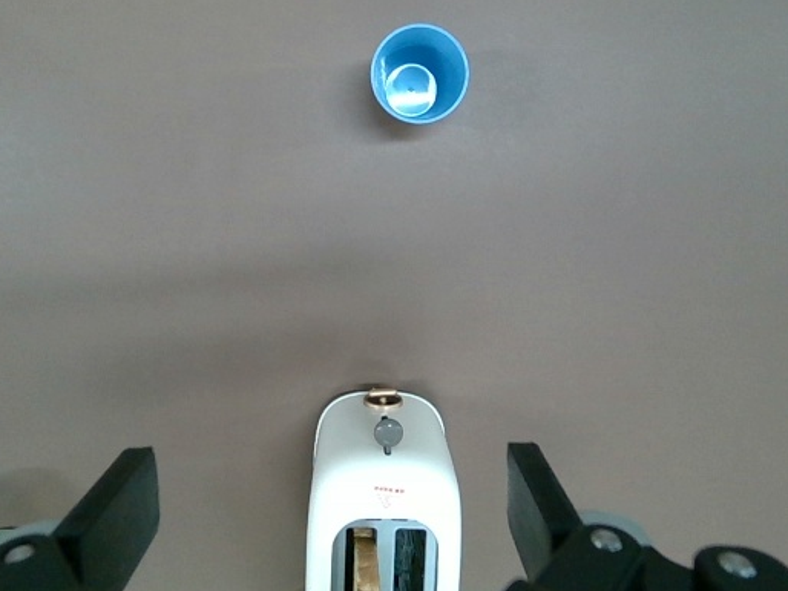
For the fingers to line up with the toaster at pixel (384,515), the hand should shift 2.4 cm to the right.
The camera sees the toaster at pixel (384,515) at a depth of 49.0 cm.
